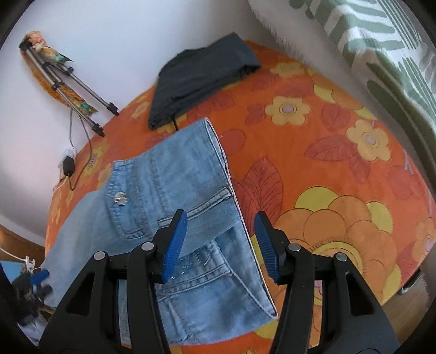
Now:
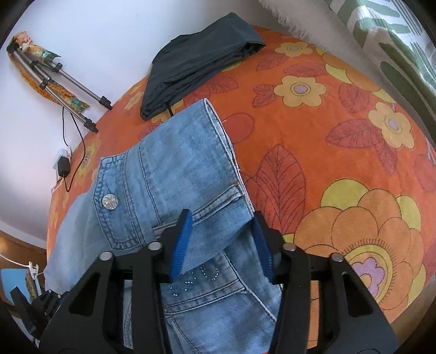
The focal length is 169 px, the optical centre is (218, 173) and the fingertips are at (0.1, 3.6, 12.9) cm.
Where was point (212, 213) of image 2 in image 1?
[208, 208]
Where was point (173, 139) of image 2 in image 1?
[179, 150]
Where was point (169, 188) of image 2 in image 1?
[173, 189]
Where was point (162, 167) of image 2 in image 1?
[169, 172]
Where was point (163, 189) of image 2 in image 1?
[168, 189]
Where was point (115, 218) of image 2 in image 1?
[125, 213]
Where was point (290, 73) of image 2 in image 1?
[280, 94]
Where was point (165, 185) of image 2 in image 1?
[170, 186]
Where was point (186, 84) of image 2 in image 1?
[190, 99]
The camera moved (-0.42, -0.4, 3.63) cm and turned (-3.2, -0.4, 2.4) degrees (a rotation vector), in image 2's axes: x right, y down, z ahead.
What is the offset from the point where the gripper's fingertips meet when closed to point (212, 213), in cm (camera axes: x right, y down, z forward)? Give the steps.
In image 1: (208, 208)
Lens distortion: small
With the camera's turn undone = (208, 208) rotated by (3.2, 0.4, -2.4) degrees = (211, 199)
Shift in y = 199 − 213 = -14 px
Pixels from centre = 199 − 173 = 26 px
Depth = (focal length × move down − pixels from centre × move ahead) ÷ shift = (169 × (-0.4) − 26 × 3.63) ÷ (-14) = (-67.6 − 94.38) ÷ (-14) = -161.98 ÷ (-14) = 11.6 cm
Right of the camera = (x − centre x) × depth ÷ focal length = (212 − 218) × 11.6 ÷ 169 = -0.4 cm
Down from the camera = (y − centre y) × depth ÷ focal length = (213 − 173) × 11.6 ÷ 169 = 2.7 cm
From the fingertips = (right, down, depth) − fingertips = (-0.4, 2.7, 11.6) − (0.1, 3.6, 12.9) = (-0.5, -0.9, -1.3) cm
Between the fingers? maybe
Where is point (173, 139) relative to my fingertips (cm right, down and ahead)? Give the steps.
In image 1: (179, 150)
Lens distortion: small
With the camera's turn undone = (179, 150) rotated by (3.2, 0.4, -2.4) degrees = (179, 142)
Shift in x = 179 − 173 = 6 px, too small to triangulate
Depth ≈ 14.6 cm
Right of the camera = (x − centre x) × depth ÷ focal length = (173 − 218) × 14.6 ÷ 169 = -3.9 cm
Down from the camera = (y − centre y) × depth ÷ focal length = (139 − 173) × 14.6 ÷ 169 = -2.9 cm
From the fingertips = (right, down, depth) − fingertips = (-3.9, -2.9, 14.6) − (0.1, 3.6, 12.9) = (-4.0, -6.5, 1.7) cm
Between the fingers? no
